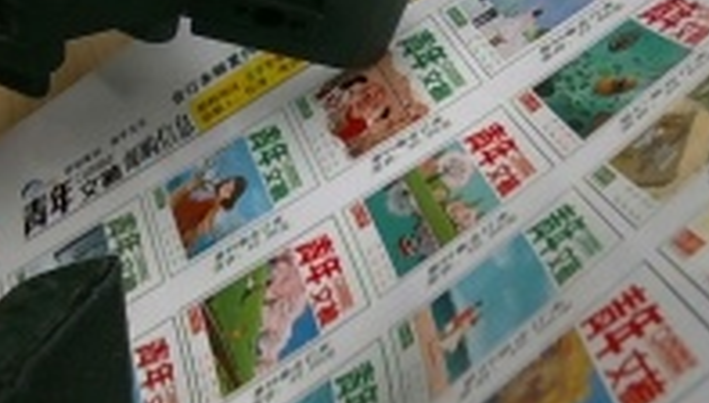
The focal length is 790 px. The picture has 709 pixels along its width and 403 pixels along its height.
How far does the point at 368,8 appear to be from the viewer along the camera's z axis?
0.147m

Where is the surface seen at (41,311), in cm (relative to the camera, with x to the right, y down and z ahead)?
(-3.2, 1.1, 8.0)

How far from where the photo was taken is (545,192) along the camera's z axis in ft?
0.431

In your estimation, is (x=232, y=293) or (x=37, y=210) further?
(x=37, y=210)

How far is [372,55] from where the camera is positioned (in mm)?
156

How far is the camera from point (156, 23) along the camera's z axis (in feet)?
0.468

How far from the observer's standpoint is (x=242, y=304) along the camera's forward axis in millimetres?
149

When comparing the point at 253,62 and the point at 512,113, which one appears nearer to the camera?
the point at 512,113

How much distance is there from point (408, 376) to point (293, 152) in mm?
58

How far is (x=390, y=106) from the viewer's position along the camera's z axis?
0.517ft

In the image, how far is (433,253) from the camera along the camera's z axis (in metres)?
0.136

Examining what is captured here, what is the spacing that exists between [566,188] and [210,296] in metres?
0.071

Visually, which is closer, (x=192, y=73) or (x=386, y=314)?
(x=386, y=314)

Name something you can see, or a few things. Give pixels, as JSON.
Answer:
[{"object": "magazine", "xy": [552, 228]}]

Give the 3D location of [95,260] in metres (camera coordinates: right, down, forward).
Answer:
(-0.029, 0.007, 0.089)

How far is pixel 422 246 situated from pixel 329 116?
4.0 centimetres

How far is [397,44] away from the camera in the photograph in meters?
0.165

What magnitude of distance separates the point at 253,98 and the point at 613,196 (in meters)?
0.086
